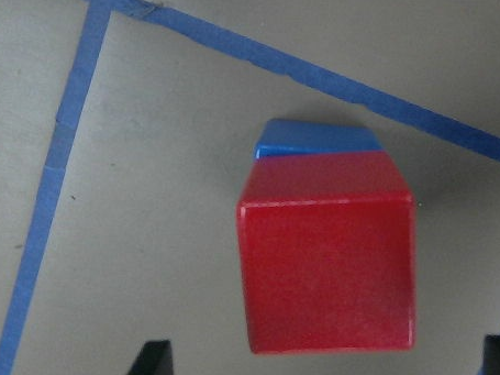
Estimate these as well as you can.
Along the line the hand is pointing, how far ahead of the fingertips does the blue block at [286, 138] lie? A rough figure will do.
2 inches

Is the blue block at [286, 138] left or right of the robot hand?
Left

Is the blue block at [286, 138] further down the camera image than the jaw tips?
No

